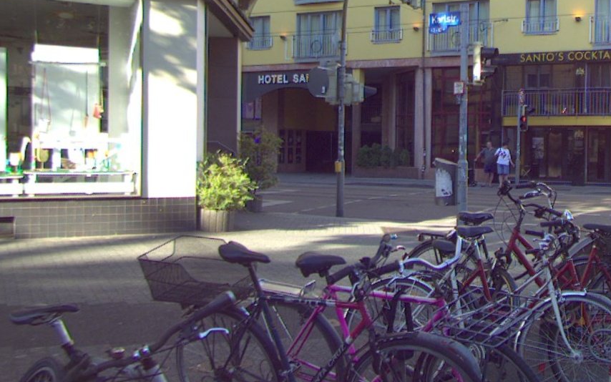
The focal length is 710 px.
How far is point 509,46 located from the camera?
28665 millimetres

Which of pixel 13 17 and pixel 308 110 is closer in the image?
pixel 13 17

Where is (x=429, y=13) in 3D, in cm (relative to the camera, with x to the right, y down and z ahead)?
(193, -264, 1077)

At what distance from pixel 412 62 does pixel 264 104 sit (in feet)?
34.2

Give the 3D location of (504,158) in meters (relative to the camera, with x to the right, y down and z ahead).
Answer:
(7.88, -1.25, 27.30)

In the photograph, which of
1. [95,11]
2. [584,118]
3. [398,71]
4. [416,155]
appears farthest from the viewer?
[398,71]

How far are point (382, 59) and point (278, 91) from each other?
829 centimetres

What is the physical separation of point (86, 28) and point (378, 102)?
2738cm

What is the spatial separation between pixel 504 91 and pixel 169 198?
22.0 metres

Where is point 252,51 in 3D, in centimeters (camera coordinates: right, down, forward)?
(-252, -667, 3553)

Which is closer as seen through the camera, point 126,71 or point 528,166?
point 126,71

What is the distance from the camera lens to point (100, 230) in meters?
9.74

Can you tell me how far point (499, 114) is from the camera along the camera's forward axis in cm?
2901

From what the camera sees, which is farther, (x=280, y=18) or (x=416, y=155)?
(x=280, y=18)

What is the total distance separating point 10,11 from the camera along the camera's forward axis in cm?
1276

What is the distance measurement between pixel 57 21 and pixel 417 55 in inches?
781

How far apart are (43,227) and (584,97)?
22.7 m

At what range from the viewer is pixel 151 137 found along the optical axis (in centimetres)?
991

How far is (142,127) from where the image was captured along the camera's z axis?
983 centimetres

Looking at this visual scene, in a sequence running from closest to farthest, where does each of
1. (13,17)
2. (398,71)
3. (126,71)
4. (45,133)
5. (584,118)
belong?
1. (45,133)
2. (126,71)
3. (13,17)
4. (584,118)
5. (398,71)

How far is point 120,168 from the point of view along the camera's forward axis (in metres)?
9.91

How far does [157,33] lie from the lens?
9.88 metres

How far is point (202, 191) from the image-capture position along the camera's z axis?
10.0m
